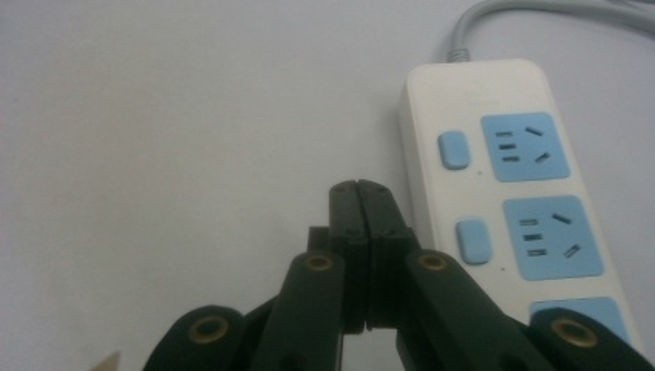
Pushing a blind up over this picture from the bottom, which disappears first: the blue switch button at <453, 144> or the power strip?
The power strip
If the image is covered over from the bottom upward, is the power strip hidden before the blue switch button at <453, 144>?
Yes
